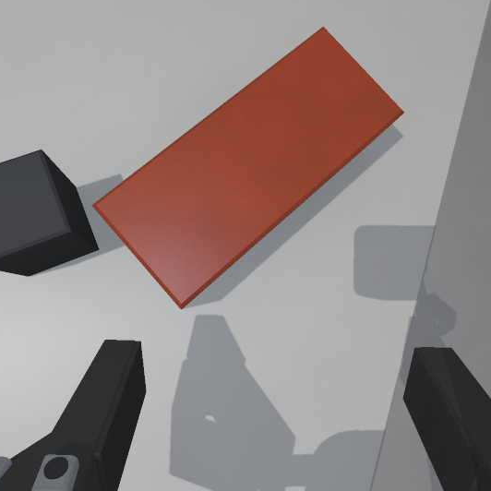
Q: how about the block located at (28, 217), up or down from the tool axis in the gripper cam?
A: It has to go up to point at the block located at (28, 217).
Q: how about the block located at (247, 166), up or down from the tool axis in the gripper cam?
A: It has to go up to point at the block located at (247, 166).
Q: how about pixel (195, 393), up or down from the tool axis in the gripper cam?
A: It has to go down to point at pixel (195, 393).
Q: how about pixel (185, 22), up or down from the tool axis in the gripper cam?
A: It has to go up to point at pixel (185, 22).
